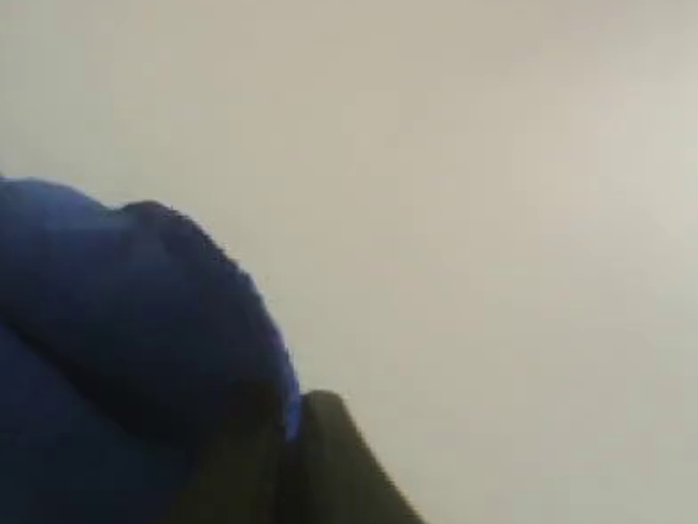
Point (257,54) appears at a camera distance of 27.0 centimetres.
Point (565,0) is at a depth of 30.3 centimetres.
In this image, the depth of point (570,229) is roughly 29.9 centimetres.
